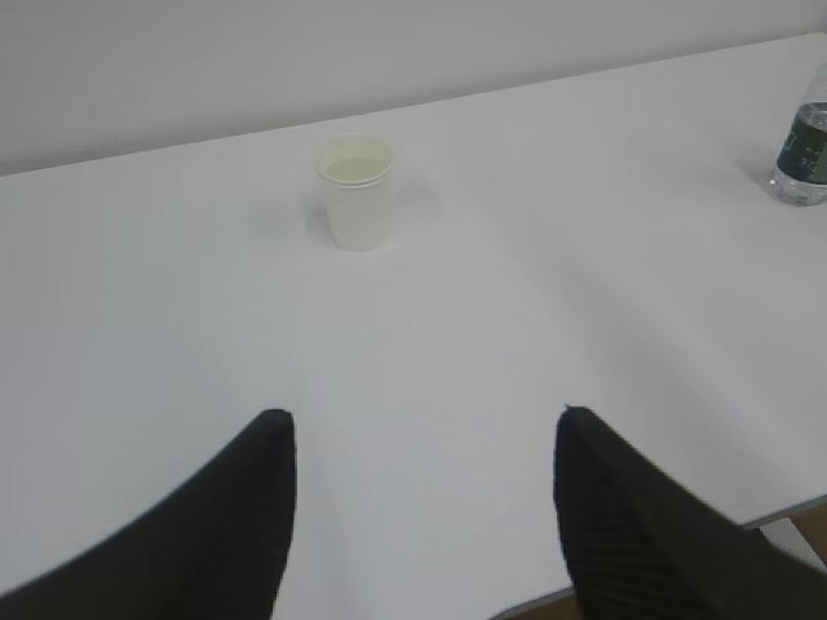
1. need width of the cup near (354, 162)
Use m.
0.056 metres
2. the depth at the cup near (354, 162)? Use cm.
55.9 centimetres
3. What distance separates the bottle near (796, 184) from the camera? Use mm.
603 millimetres
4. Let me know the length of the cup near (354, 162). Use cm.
10.1 centimetres
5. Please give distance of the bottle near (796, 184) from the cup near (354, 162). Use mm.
414 millimetres
